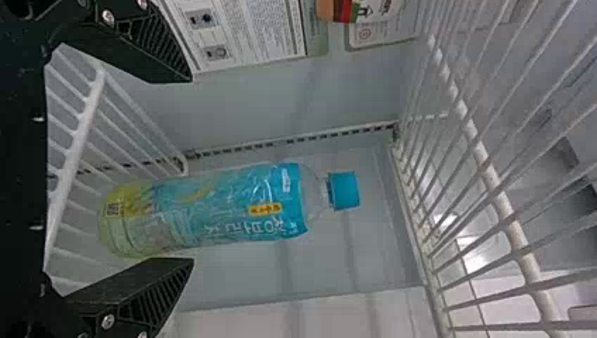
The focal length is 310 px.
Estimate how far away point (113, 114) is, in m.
0.286
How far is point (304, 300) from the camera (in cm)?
32.4
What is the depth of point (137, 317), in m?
0.127
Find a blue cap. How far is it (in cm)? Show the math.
Pixel: (342, 186)
Opposite edges: (340, 172), (345, 207)
Span in the image = √((345 − 340)² + (207 − 172)²) = 35 px
True span ≈ 2.7 cm
Distance = focal length × true span ÷ span in the image = 310 × 2.7 ÷ 35 = 23.9 cm
